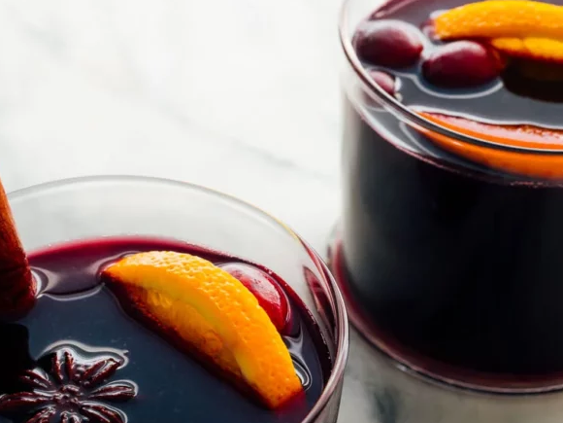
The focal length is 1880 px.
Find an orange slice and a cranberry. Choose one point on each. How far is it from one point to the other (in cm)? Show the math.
Orange slice: at (544, 25), depth ≈ 42.0 cm
Cranberry: at (461, 64), depth ≈ 41.7 cm
Difference across the image ≈ 2.1 cm
Depth difference = 42.0 - 41.7 = 0.3 cm
Total distance = √(difference across the image² + depth difference²) = √(2.1² + 0.3²) = 2.1 cm
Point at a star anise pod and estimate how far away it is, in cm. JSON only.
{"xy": [67, 399], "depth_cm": 34.5}
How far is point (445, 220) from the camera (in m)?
0.401
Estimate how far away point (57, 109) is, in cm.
49.5
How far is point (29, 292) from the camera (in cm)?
36.7
